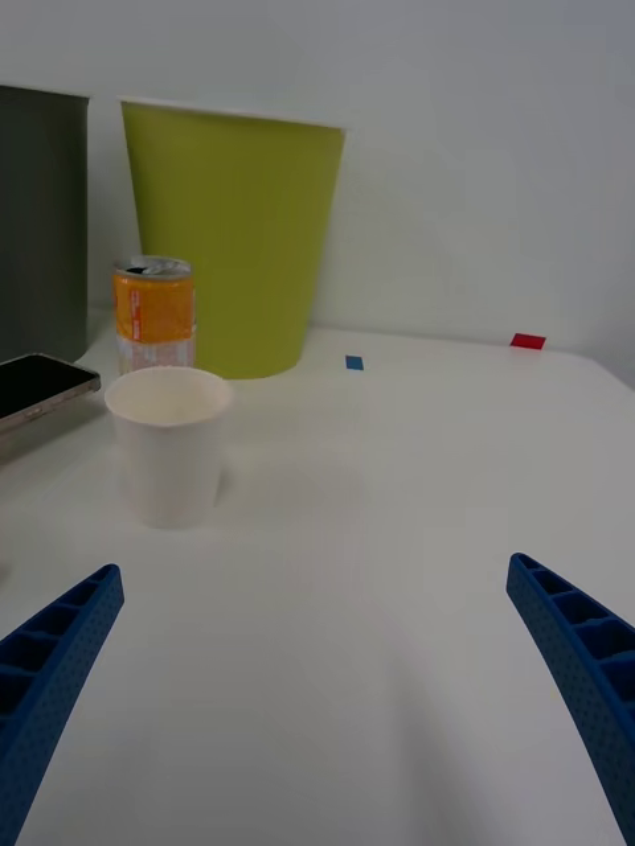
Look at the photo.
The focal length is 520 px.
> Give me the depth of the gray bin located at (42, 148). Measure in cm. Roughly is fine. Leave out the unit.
39
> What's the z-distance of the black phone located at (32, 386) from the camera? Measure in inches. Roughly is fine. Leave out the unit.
15
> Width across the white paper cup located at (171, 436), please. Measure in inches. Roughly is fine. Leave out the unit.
2
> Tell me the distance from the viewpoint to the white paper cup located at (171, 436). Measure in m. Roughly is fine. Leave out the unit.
0.28
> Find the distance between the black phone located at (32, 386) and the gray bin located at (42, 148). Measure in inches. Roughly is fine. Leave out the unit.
7
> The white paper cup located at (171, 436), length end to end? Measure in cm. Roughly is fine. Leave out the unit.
10
